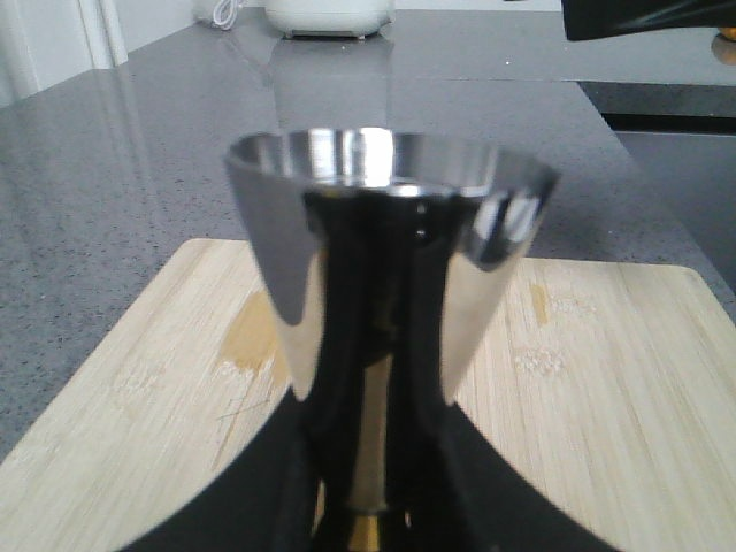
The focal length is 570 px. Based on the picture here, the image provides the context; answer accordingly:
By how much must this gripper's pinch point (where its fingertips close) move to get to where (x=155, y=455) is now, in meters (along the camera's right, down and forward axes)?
(-0.072, 0.036, 0.078)

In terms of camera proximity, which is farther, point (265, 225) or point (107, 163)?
point (107, 163)

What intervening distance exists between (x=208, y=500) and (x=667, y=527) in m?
0.16

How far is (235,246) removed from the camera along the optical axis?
31.6 centimetres

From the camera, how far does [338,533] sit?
3.52 inches

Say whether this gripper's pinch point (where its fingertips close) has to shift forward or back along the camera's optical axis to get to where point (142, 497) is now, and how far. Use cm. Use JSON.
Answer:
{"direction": "forward", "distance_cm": 6.4}

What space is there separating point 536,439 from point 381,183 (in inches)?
5.33

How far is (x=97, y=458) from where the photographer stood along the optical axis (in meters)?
0.19

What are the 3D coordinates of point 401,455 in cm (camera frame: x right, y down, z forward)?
(0.5, 2.9, 8.1)

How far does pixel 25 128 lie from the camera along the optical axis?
0.55m

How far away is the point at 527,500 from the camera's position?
0.07 meters

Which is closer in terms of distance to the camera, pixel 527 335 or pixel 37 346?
pixel 527 335

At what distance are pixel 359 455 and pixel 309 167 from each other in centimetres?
4.7

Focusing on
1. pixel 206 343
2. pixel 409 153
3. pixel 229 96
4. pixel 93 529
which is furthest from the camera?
pixel 229 96

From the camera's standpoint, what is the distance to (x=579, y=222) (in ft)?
1.25

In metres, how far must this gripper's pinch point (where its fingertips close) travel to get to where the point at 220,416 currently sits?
0.11

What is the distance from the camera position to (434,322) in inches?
2.69

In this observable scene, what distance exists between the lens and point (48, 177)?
446 mm

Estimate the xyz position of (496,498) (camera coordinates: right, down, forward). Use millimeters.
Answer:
(16, 31, 73)

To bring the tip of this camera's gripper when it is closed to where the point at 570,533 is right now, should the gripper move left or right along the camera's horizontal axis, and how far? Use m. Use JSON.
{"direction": "right", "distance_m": 0.024}

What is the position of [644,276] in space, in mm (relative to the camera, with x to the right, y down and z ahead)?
(139, 12, 289)

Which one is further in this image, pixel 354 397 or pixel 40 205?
pixel 40 205

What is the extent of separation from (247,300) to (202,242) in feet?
0.22

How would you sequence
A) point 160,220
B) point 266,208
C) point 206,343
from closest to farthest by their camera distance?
point 266,208 → point 206,343 → point 160,220

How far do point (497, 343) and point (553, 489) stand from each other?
0.07 meters

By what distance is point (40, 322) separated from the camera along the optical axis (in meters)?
0.29

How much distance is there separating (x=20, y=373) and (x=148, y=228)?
5.42 inches
